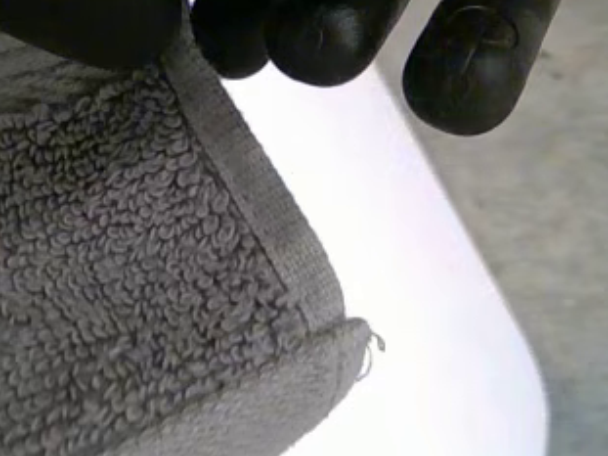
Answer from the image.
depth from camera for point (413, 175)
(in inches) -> 22.3 in
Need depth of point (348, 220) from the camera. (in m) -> 0.444 m
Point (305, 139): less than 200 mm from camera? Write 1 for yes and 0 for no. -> 0
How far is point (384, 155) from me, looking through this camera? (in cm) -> 53.4 cm
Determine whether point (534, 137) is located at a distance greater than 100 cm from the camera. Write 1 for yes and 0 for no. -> 0
